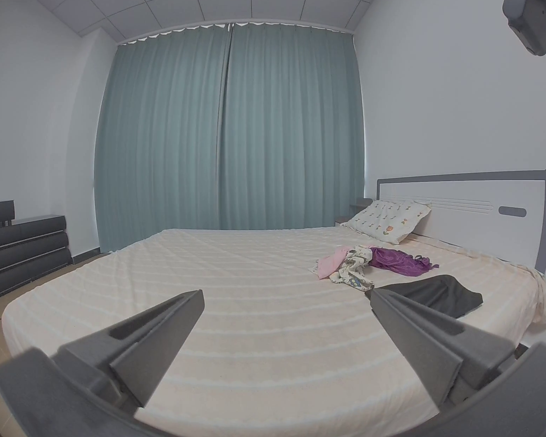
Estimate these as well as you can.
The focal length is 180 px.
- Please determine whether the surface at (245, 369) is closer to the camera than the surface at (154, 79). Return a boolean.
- true
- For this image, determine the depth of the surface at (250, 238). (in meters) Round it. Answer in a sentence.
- That's 1.3m.
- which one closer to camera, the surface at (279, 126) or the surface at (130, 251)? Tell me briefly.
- the surface at (130, 251)
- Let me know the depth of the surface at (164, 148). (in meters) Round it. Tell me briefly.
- Roughly 1.8m.
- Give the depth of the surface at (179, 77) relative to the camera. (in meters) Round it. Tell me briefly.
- 1.6m, roughly.
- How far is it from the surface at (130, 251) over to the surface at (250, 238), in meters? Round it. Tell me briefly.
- Around 0.8m.
